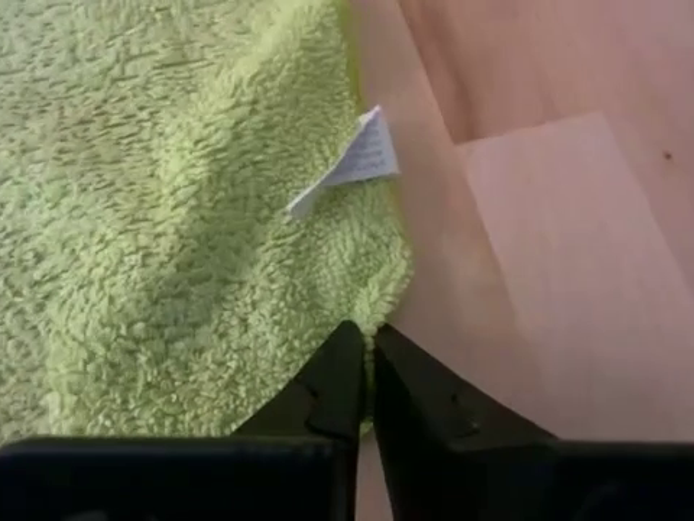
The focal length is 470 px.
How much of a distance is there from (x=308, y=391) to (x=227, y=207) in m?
0.062

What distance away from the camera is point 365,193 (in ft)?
0.396

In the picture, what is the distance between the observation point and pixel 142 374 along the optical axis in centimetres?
10.6

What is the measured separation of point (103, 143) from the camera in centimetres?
12.3

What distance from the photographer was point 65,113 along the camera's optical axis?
125mm

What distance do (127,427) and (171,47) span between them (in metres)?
0.102

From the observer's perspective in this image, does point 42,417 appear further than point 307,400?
Yes

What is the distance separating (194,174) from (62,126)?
0.138ft

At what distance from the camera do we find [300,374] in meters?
0.077

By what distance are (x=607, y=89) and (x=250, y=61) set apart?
10.0cm

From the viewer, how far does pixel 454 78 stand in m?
0.132

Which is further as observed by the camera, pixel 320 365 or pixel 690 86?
pixel 690 86

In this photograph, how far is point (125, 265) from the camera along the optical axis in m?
0.111

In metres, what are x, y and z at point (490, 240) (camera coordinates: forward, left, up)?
(0.120, -0.036, 0.005)

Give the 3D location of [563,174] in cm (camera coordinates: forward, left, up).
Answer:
(12.6, -5.7, 2.3)

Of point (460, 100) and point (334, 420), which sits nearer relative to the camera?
point (334, 420)

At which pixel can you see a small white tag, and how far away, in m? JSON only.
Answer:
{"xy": [349, 161], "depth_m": 0.122}

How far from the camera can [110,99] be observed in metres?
0.126
